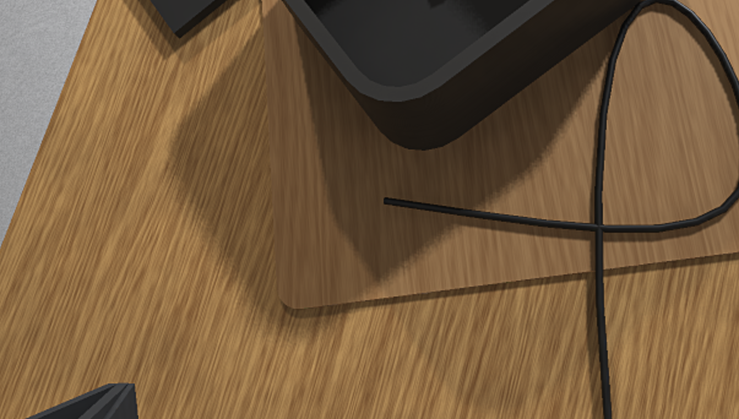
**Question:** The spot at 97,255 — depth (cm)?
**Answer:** I'd say 43cm.

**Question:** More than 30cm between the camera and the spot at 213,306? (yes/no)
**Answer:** Yes

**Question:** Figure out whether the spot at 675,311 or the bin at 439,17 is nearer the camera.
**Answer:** Should be the spot at 675,311.

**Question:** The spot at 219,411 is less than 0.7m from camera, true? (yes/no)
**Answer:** Yes

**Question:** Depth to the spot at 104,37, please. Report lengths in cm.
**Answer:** The depth is 48cm.

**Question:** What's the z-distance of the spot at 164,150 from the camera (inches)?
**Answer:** I'd estimate 17in.

